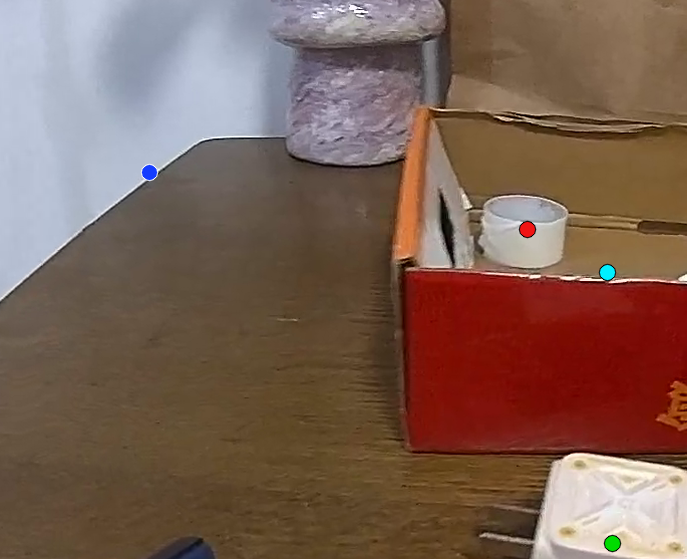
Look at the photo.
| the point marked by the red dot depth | 38 centimetres |
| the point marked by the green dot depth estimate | 17 centimetres |
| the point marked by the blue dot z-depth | 73 centimetres |
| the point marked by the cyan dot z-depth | 38 centimetres |
